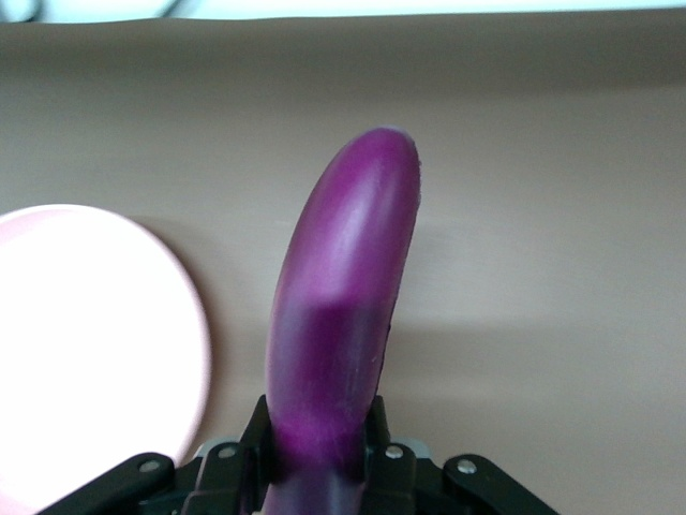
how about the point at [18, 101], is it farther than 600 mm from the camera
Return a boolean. false
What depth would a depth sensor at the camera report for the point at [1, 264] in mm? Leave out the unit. 270
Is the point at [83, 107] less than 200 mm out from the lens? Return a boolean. false
